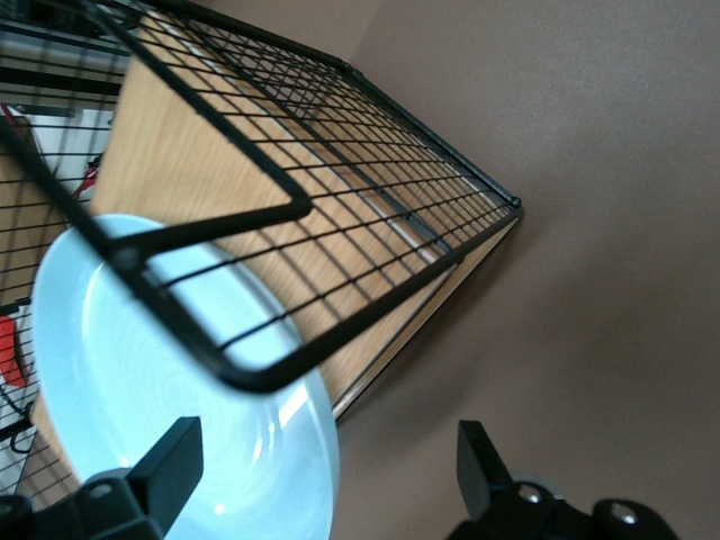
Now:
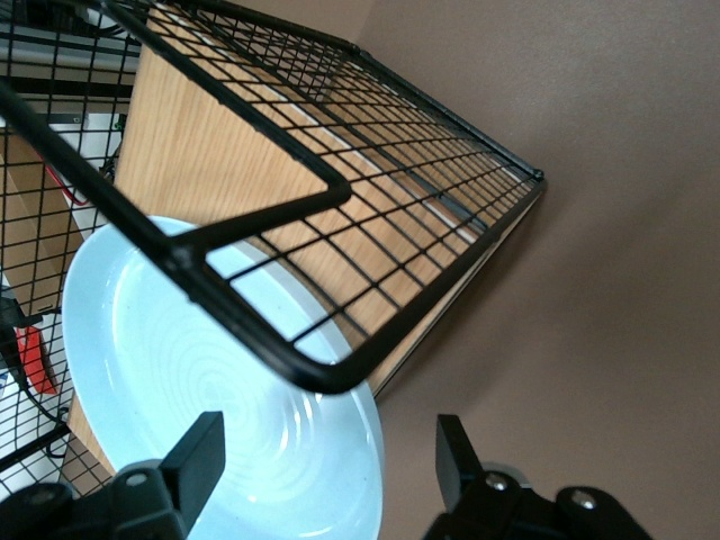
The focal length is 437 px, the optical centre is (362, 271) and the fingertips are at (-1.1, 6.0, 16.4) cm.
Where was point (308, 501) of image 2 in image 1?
[265, 509]
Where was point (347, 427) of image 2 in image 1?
[305, 436]
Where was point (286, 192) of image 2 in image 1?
[260, 201]
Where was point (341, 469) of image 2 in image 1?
[297, 478]
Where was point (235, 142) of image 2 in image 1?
[216, 149]
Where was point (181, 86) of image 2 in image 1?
[168, 91]
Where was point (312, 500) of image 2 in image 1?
[268, 508]
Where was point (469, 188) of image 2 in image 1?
[440, 210]
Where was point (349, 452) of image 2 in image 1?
[305, 462]
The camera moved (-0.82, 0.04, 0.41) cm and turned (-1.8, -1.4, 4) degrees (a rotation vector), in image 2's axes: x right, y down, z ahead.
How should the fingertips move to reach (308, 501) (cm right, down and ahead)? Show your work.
In image 1: (265, 509)
Lens distortion: small, but there's too little parallax to triangulate reliably
Depth by eye ≈ 19.8 cm
Right of the camera = (x − centre x) × depth / focal length = (308 − 362) × 19.8 / 437 = -2.4 cm
Down from the camera = (y − centre y) × depth / focal length = (501 − 271) × 19.8 / 437 = 10.4 cm
From the fingertips = (right, down, depth) − fingertips = (-2.4, 10.4, 19.8) − (-1.1, 6.0, 16.4) = (-1.3, 4.4, 3.4) cm
If I closed now, would that point be between the fingertips? no
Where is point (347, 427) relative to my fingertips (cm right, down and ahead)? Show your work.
In image 1: (305, 436)
Lens distortion: small
With the camera's turn undone = (305, 436) rotated by (1.8, 1.4, -4) degrees = (327, 423)
Shift in x = 327 − 347 = -20 px
Pixels from centre = 327 − 362 = -35 px
Depth = (focal length × move right − pixels from centre × move ahead) / shift = (437 × (-0.82) − (-35) × 0.41) / (-20) = (-358.34 − (-14.35)) / (-20) = -343.99 / (-20) = 17.2 cm
Right of the camera = (x − centre x) × depth / focal length = (347 − 362) × 17.2 / 437 = -0.6 cm
Down from the camera = (y − centre y) × depth / focal length = (427 − 271) × 17.2 / 437 = 6.1 cm
From the fingertips = (right, down, depth) − fingertips = (-0.6, 6.1, 17.2) − (-1.1, 6.0, 16.4) = (0.5, 0.1, 0.8) cm
If I closed now, would that point be between the fingertips? maybe
